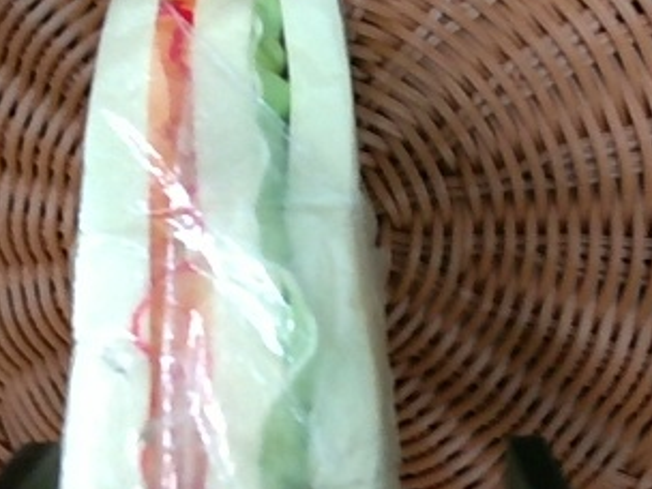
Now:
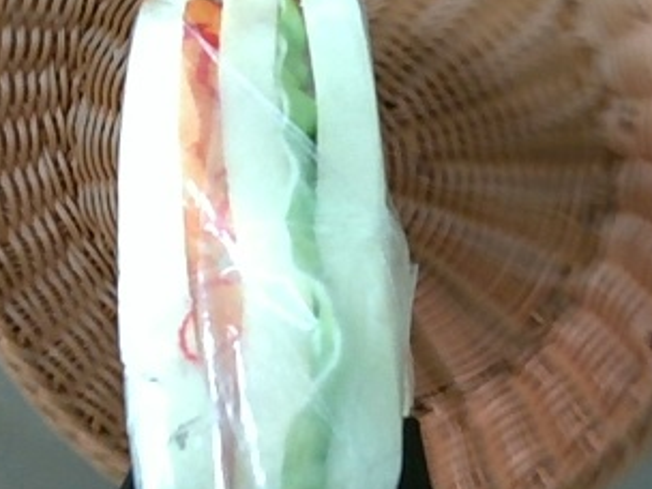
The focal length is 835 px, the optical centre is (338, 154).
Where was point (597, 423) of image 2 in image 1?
out of view
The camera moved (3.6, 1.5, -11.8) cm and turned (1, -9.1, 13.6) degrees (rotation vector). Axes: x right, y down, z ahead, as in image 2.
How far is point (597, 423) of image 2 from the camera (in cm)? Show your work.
In image 1: out of view, so can't triangulate
Depth by eye ≈ 28.0 cm
